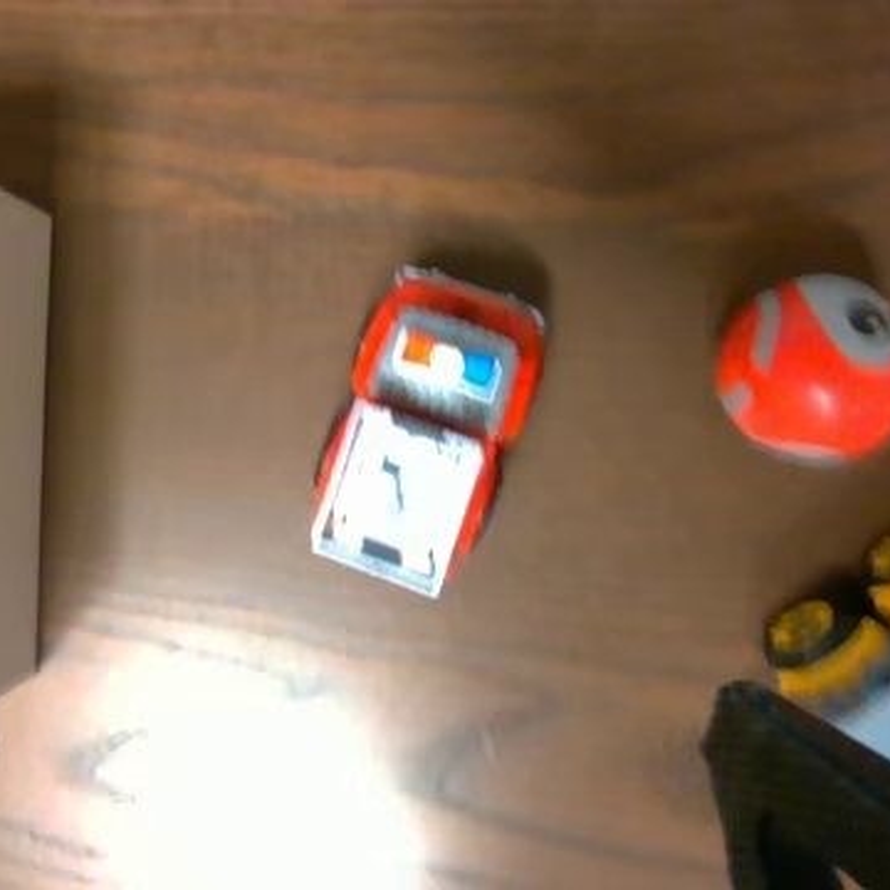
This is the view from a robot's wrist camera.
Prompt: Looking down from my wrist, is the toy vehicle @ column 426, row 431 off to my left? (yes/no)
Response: No.

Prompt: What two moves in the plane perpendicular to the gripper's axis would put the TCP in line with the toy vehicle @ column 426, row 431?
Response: Right: 2.4 cm; down: 2.1 cm.

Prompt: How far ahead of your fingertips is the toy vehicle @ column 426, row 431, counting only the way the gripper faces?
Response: 13.8 cm.

